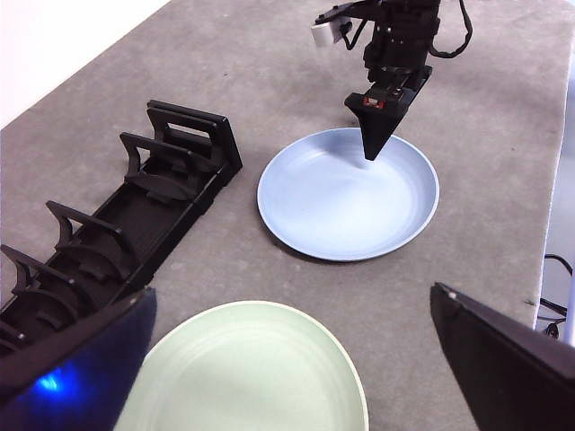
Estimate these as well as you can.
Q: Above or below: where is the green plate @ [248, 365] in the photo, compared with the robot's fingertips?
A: Below.
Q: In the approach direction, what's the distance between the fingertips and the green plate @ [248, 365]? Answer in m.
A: Roughly 0.176 meters.
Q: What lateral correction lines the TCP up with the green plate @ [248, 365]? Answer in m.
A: 0.040 meters left.
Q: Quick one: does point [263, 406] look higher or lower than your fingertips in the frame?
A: Lower.
